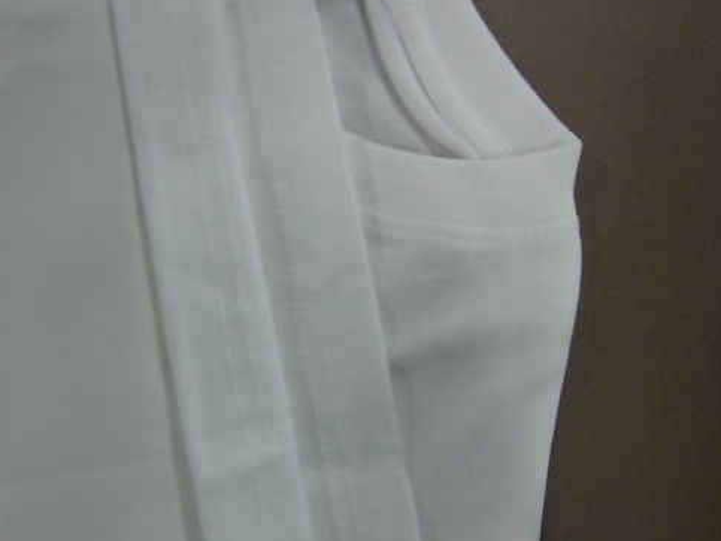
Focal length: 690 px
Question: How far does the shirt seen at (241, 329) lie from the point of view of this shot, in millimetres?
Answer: 193 mm

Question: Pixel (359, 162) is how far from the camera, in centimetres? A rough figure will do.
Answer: 20 cm

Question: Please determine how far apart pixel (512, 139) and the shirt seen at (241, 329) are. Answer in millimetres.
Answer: 96 mm

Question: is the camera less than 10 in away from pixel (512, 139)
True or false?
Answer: true

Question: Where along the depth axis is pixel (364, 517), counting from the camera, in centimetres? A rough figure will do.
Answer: 19 cm

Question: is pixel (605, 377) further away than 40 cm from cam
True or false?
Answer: false

